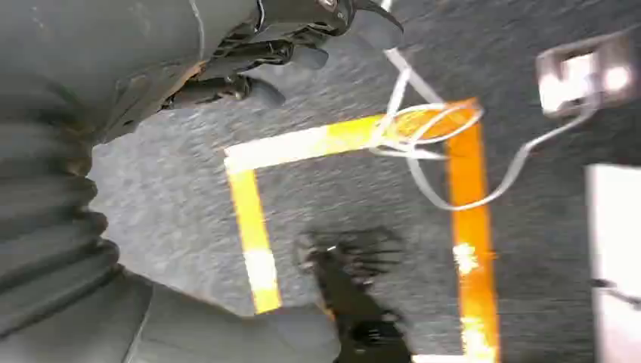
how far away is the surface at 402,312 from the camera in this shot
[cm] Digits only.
52.1
